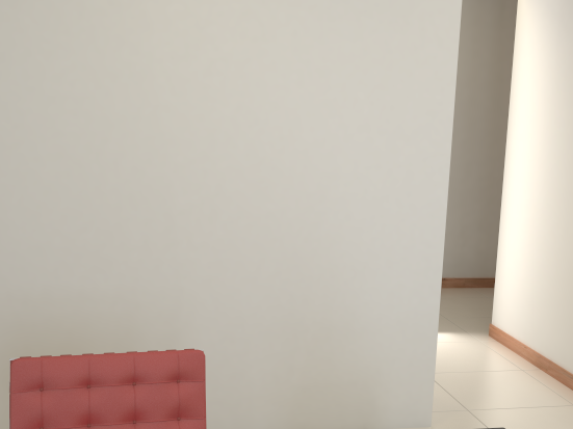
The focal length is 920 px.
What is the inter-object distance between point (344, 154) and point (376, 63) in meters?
0.49

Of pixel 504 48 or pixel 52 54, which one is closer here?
pixel 52 54

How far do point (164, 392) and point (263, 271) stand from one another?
1.37m

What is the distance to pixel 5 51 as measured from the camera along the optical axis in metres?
4.31

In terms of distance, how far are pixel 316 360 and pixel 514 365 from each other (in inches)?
79.4

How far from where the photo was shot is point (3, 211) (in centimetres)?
442

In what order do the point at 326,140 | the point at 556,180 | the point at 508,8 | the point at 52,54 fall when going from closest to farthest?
1. the point at 52,54
2. the point at 326,140
3. the point at 556,180
4. the point at 508,8

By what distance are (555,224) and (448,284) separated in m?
2.71

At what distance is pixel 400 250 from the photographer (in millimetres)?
4856

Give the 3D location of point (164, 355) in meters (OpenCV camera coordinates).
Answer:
(-0.45, 0.53, 3.47)

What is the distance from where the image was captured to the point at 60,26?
4.34 m

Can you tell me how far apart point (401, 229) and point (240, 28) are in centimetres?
133

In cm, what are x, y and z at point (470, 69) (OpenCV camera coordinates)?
(170, -135, 841)

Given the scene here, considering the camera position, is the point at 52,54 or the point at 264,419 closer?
the point at 52,54

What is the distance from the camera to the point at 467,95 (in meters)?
8.44

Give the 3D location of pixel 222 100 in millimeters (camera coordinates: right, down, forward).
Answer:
(-313, -560, 4545)

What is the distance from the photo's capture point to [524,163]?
6497 millimetres

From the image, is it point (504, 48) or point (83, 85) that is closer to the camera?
point (83, 85)

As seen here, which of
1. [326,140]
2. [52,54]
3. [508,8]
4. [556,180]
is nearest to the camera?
[52,54]

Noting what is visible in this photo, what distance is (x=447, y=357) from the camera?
638cm

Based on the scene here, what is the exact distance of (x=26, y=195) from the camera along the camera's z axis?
442 cm

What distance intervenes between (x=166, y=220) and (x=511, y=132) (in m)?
3.17

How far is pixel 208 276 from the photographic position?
4.66m
